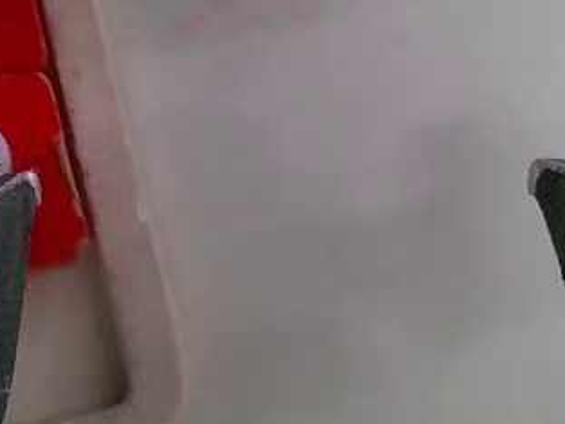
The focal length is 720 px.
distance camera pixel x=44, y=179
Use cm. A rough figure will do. Approximately 10 centimeters.
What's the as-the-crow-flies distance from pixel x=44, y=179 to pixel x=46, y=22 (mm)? Looks like 29 millimeters.
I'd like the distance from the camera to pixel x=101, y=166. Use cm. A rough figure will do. The depth is 11 centimeters.
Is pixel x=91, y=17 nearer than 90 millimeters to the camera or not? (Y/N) N
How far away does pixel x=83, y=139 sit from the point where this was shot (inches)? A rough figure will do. Pixel x=83, y=139 sits about 4 inches away.
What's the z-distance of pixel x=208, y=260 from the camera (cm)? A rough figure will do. About 12 centimeters.
